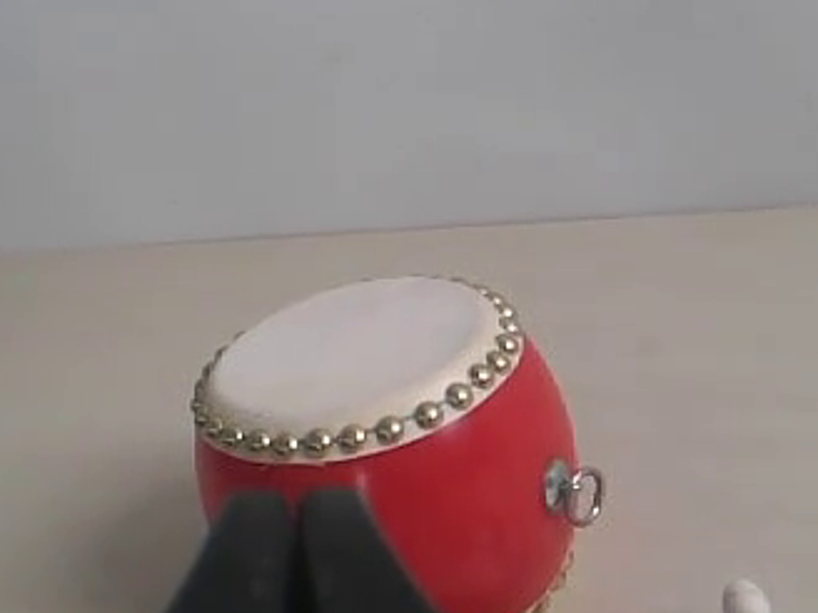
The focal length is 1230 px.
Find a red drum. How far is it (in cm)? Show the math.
Position in the image: (407, 392)
Edges: (231, 344), (588, 522)
Apparent span = √((588 − 231)² + (522 − 344)²) = 399 px
True span ≈ 13.5 cm
Depth = focal length × true span ÷ apparent span = 1230 × 13.5 ÷ 399 = 41.6 cm
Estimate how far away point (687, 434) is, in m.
0.501
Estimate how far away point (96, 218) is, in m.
0.914
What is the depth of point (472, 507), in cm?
38.7
